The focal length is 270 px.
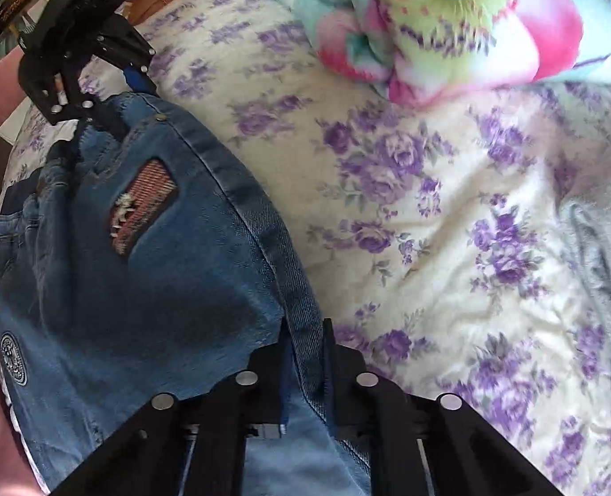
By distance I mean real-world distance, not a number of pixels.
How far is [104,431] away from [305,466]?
14.2 centimetres

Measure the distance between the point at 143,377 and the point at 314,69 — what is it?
249mm

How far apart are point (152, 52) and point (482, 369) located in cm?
36.9

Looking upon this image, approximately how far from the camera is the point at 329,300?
0.458 feet

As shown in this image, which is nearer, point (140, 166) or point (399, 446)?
point (399, 446)

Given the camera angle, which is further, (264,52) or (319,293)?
(264,52)

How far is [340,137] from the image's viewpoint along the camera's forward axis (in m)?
0.155

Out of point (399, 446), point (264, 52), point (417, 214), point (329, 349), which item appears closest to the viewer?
point (399, 446)

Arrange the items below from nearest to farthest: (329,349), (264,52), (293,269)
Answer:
(329,349)
(293,269)
(264,52)

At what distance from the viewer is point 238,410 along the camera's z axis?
61 mm

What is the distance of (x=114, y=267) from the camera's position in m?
0.146

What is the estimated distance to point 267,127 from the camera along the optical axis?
0.167 m

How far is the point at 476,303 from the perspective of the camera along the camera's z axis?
0.417ft

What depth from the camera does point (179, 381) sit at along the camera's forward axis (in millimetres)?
125

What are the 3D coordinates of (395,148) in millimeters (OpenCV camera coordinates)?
(54, -60, 150)

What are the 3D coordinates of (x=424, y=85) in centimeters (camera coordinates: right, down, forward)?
(7.2, -10.0, 13.4)

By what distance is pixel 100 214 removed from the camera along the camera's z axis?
155 millimetres

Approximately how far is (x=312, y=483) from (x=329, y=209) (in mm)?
155

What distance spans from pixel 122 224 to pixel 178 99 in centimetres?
13.3

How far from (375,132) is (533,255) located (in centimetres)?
12.7

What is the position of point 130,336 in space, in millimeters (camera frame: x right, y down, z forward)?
(-106, 53, 134)

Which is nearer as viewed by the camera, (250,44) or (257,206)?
(257,206)

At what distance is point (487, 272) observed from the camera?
130 mm
